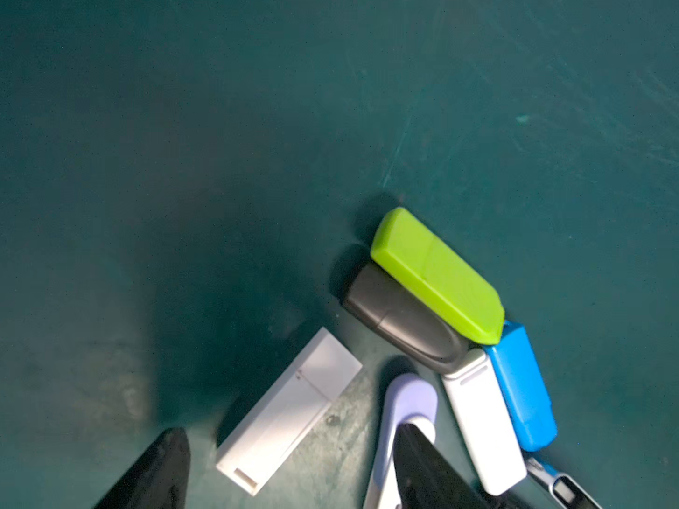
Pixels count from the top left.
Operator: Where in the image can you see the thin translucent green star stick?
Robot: I don't see the thin translucent green star stick anywhere in the frame.
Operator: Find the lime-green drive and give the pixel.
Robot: (x=437, y=274)
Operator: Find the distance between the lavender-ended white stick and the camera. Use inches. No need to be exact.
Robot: It's roughly 4 inches from the lens.
